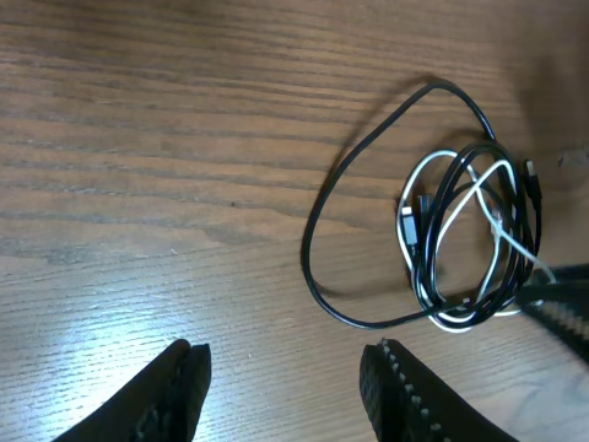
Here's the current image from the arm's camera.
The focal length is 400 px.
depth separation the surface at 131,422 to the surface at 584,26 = 11.0 inches
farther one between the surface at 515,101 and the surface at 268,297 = The surface at 515,101
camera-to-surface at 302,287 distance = 10.2 inches
